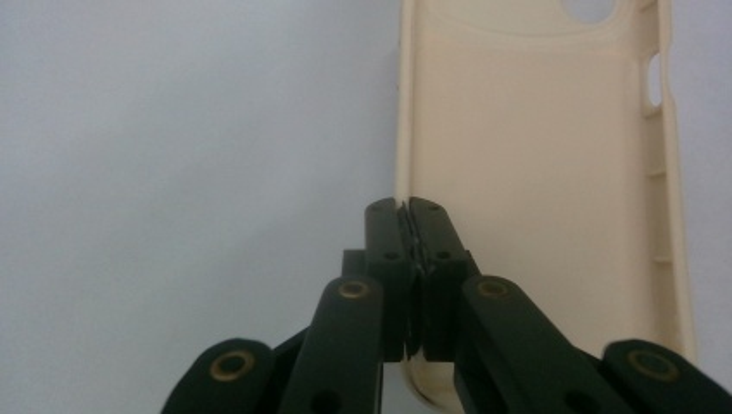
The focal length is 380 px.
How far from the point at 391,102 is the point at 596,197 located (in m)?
0.088

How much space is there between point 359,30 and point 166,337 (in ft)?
0.488

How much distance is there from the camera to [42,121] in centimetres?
15.4

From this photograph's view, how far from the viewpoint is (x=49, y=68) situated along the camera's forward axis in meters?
0.162

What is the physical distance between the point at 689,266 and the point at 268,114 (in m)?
0.174

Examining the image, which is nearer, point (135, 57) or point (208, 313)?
point (208, 313)

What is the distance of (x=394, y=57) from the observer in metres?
0.166

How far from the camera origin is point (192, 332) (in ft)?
0.428

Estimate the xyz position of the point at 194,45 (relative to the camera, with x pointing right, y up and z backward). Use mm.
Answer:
(-77, 73, -167)

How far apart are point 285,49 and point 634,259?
153 mm

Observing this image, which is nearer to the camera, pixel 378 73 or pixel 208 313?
pixel 208 313

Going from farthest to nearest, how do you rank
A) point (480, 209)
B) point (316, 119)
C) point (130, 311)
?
1. point (316, 119)
2. point (130, 311)
3. point (480, 209)

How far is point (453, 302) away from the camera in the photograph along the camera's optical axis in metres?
0.071

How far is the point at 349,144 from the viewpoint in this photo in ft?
0.503

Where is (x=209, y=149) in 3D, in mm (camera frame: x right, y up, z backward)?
(-64, 24, -152)

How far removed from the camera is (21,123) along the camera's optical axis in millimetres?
154

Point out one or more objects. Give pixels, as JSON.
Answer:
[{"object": "case", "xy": [536, 173]}]

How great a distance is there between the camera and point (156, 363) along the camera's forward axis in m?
0.128
